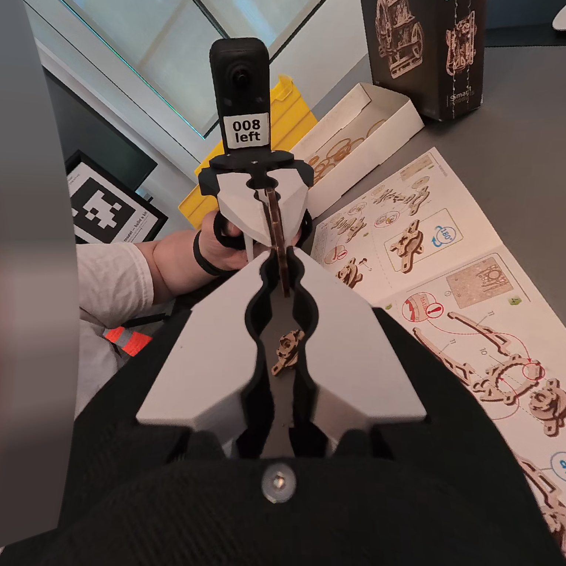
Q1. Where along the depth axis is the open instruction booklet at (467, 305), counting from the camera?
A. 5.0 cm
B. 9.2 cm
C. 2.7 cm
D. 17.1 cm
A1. D

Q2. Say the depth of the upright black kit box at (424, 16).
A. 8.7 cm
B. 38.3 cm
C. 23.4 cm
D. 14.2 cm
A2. C

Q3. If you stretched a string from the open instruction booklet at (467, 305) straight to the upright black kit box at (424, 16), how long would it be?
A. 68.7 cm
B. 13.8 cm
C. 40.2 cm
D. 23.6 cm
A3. D

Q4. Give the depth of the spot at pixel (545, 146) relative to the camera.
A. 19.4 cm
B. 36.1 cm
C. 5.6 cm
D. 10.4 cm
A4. A

